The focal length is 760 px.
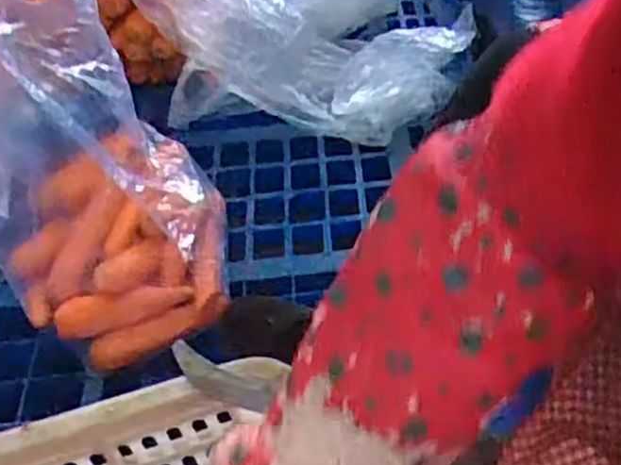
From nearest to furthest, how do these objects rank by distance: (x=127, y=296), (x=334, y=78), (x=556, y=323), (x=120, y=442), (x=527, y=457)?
(x=556, y=323) → (x=527, y=457) → (x=120, y=442) → (x=127, y=296) → (x=334, y=78)

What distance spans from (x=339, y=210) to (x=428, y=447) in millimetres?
605

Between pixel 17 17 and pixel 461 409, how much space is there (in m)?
0.461

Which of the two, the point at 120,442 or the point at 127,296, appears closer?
the point at 120,442

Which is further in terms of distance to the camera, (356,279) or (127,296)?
(127,296)

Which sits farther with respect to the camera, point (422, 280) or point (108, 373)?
point (108, 373)

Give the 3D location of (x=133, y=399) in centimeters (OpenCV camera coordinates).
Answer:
(-12.4, 11.9, 56.9)

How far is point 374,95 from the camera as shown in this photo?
0.950 m

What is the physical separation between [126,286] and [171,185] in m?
0.125

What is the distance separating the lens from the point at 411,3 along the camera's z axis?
107.6 cm

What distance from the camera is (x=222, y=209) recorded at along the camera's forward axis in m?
0.843

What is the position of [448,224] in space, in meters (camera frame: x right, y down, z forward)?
(0.056, -0.003, 0.302)

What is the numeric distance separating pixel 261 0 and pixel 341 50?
15.6 centimetres

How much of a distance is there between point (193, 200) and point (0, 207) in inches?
6.88

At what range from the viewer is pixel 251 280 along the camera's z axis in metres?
0.816

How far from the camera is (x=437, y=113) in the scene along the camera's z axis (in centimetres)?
95.4

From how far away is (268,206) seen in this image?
90.0 centimetres

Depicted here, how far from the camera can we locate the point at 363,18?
1.033 m

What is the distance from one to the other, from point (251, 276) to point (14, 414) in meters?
0.255

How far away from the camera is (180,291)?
754mm

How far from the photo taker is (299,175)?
3.060 feet

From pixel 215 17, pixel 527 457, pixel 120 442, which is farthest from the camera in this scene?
pixel 215 17

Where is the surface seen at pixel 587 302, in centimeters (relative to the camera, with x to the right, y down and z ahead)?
(11.4, 2.9, 30.0)
